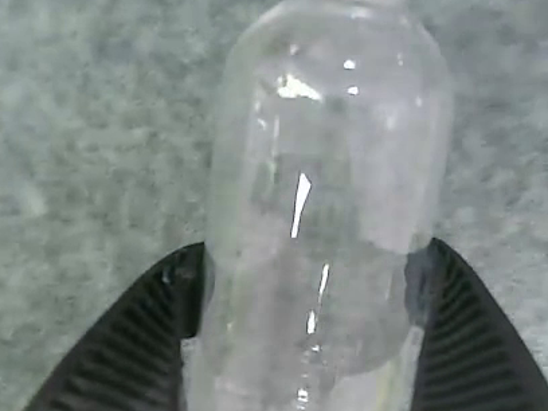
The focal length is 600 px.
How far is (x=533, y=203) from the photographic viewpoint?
0.144m

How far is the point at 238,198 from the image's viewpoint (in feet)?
0.413

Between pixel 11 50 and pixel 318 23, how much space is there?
6.0 cm

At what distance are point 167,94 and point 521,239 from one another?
0.300 ft

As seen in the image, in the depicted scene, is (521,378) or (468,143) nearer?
(521,378)

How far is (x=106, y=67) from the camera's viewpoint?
125 mm

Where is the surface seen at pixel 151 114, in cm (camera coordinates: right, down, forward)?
(-2.5, -1.9, 12.8)

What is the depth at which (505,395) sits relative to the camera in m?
0.086

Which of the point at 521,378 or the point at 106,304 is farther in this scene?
the point at 106,304

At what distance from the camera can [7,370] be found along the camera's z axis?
0.465 ft

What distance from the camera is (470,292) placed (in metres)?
0.110

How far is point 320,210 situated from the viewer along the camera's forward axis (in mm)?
126

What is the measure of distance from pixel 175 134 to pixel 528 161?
8.3cm

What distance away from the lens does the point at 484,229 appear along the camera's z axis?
14.5 centimetres

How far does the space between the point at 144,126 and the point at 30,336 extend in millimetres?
53

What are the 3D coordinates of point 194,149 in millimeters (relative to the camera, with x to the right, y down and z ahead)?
(-17, -12, 131)
